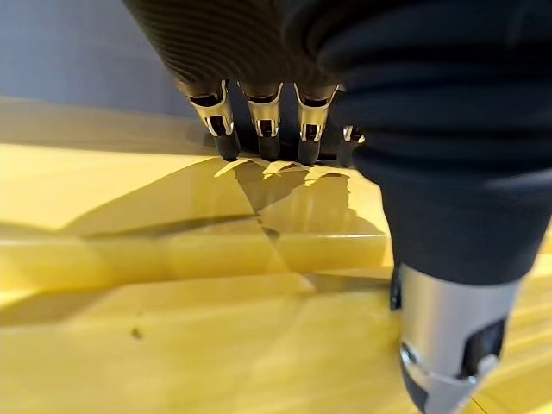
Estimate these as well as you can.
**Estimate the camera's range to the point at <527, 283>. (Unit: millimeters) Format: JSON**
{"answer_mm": 112}

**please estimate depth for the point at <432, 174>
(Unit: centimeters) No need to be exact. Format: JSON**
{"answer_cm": 5}

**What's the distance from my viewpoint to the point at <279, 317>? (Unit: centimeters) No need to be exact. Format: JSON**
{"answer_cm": 7}

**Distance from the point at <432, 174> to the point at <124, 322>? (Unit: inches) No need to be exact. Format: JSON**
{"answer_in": 3}

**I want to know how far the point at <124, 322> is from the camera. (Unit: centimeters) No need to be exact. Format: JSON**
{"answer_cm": 6}

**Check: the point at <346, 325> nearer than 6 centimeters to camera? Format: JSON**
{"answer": false}

